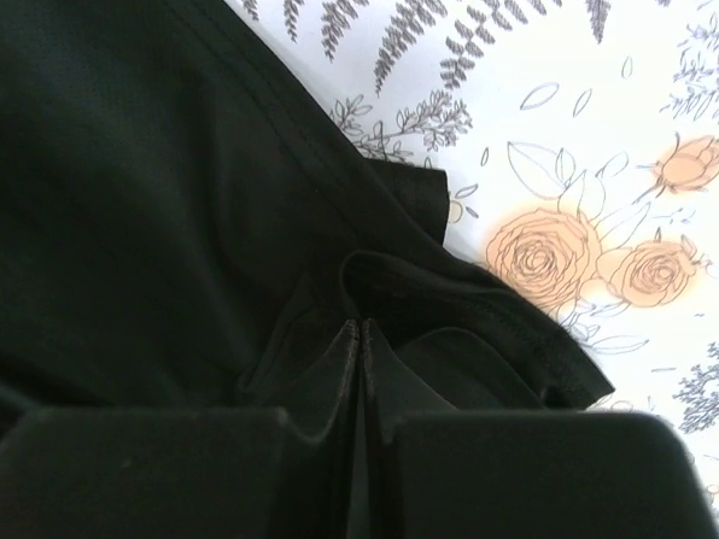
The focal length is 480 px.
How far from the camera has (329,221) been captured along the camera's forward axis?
0.159m

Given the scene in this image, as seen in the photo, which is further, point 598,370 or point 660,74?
point 598,370

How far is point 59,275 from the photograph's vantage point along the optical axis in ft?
0.581

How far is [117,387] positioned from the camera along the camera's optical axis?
0.653 ft

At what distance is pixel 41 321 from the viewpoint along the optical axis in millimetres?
188

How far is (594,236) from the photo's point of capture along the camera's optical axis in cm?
16.4

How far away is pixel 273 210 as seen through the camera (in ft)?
0.515

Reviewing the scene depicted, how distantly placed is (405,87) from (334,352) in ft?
0.288

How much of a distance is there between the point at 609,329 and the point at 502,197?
6.9cm

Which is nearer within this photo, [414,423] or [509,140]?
[414,423]

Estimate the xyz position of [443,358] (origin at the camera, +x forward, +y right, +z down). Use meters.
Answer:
(0.178, 0.032, 0.034)

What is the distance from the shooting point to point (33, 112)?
13.7cm

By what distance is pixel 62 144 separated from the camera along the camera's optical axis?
5.56 inches

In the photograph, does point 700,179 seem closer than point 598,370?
Yes

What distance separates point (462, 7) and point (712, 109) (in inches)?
3.30

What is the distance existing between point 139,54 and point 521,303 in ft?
0.483

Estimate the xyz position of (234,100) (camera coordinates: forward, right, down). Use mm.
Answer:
(146, -38, -52)

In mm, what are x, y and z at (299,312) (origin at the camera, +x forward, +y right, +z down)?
(171, -21, 16)

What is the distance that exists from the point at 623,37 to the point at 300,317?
0.445 ft

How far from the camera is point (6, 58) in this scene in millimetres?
132

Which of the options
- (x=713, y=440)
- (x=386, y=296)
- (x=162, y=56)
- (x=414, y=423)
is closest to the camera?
(x=414, y=423)

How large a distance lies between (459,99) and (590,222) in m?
0.063

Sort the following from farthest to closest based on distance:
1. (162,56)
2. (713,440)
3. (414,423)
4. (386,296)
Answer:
(713,440)
(386,296)
(162,56)
(414,423)
